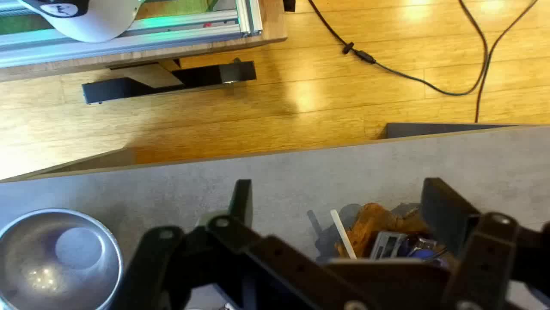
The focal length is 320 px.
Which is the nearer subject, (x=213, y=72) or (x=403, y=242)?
(x=403, y=242)

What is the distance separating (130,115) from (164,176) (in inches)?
28.64

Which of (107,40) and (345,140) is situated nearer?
(107,40)

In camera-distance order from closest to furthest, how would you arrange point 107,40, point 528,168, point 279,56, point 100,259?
point 107,40 → point 100,259 → point 528,168 → point 279,56

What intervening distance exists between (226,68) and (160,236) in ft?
3.588

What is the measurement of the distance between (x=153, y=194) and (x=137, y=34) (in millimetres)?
277

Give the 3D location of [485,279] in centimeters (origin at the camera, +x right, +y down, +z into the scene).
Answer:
(5.3, 3.1, 8.0)

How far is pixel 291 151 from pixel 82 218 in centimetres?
37.3

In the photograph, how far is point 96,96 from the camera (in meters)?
1.070

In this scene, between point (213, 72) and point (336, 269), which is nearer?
point (336, 269)

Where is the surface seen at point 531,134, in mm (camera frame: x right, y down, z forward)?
(555, -48, 687)

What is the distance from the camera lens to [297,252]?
0.304 ft

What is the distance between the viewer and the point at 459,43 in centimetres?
138.7

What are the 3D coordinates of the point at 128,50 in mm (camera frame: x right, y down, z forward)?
(-236, -169, 503)

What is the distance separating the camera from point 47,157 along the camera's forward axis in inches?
45.89

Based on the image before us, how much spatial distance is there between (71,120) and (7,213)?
71.9 centimetres

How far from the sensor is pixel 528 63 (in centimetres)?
144.4

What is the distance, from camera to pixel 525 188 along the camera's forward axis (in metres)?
0.708

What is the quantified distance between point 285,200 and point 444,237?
495 millimetres

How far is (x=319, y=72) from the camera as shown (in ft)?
4.264

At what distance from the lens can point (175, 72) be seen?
3.199ft

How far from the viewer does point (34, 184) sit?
21.46 inches

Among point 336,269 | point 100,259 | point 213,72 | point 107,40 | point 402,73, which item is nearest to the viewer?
point 336,269
